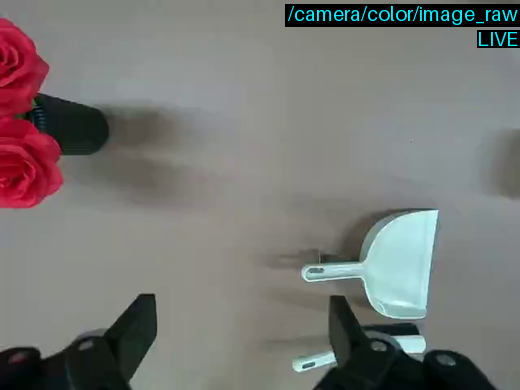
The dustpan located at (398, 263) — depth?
The depth at the dustpan located at (398, 263) is 0.659 meters.
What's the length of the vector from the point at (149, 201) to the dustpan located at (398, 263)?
Straight-line distance, the point at (149, 201) to the dustpan located at (398, 263): 0.530 meters.
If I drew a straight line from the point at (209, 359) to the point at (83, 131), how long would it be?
The Euclidean distance from the point at (209, 359) to the point at (83, 131) measures 0.527 meters.
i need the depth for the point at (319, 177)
Seen from the camera, the point at (319, 177) lies at a depth of 0.635 meters.
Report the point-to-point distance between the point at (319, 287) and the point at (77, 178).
The distance separating the point at (319, 287) and the point at (77, 178) is roughly 0.545 meters.
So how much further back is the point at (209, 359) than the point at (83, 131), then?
The extra depth of the point at (209, 359) over the point at (83, 131) is 0.183 meters.
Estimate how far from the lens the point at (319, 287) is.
The range from the camera to the point at (319, 287) is 0.671 meters.
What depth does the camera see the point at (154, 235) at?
The depth at the point at (154, 235) is 0.647 meters.
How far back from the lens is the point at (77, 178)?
From where the picture was taken, the point at (77, 178) is about 0.627 meters away.
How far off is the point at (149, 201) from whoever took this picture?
The range from the camera to the point at (149, 201) is 0.637 meters.
